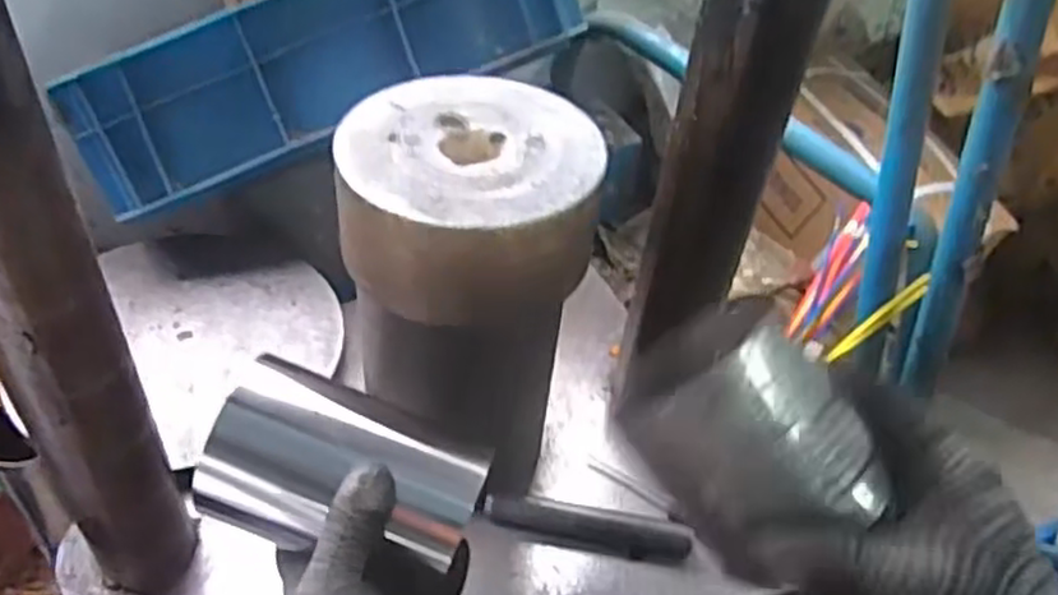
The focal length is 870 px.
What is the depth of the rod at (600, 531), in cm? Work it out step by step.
Edges: (483, 508), (692, 549)
Actual size: about 14.7 cm
Size in pixels = sqrt((692 - 483)^2 + (549 - 508)^2) = 213 px
Depth = focal length * actual size / size in pixels = 870 * 14.7 / 213 = 60.0 cm
